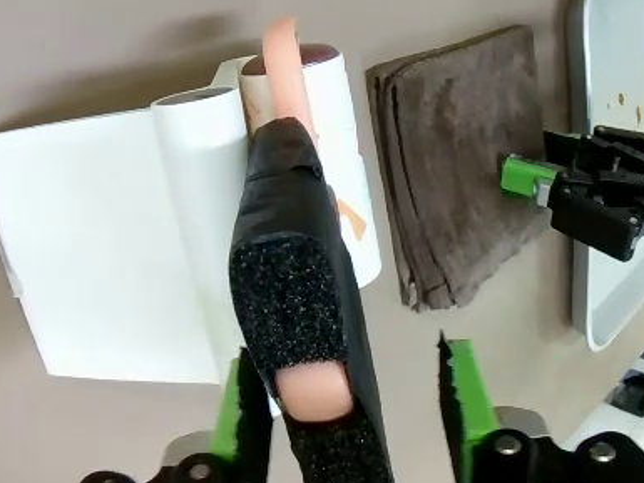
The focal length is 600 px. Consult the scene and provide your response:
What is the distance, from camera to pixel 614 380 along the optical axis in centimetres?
71.2

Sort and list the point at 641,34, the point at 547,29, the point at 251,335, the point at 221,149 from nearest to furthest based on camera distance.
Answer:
the point at 251,335
the point at 221,149
the point at 547,29
the point at 641,34

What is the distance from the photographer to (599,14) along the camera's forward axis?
19.70 inches

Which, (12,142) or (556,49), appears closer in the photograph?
(12,142)

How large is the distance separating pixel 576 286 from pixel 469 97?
0.859 ft

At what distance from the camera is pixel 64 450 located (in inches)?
9.76

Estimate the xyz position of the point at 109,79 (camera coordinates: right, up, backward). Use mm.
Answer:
(-87, 66, -231)

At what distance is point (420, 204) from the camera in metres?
0.361

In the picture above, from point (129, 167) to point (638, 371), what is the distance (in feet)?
8.024

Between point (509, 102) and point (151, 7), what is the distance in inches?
10.44

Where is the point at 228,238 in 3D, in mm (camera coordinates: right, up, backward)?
(-28, 1, -176)

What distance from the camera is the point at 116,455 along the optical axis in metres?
0.266

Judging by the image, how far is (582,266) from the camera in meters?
0.525

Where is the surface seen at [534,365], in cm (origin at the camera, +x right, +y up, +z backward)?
(19.7, -11.6, -53.2)

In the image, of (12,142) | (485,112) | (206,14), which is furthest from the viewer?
(485,112)

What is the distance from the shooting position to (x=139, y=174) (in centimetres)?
18.7

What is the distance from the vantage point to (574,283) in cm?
54.3

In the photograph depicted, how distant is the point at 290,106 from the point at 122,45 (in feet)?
0.277

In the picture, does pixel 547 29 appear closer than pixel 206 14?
No

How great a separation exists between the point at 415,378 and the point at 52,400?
0.249m

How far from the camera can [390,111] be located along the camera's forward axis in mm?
328

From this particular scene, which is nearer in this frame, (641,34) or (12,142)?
(12,142)

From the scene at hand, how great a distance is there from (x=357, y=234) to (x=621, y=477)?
17.4cm
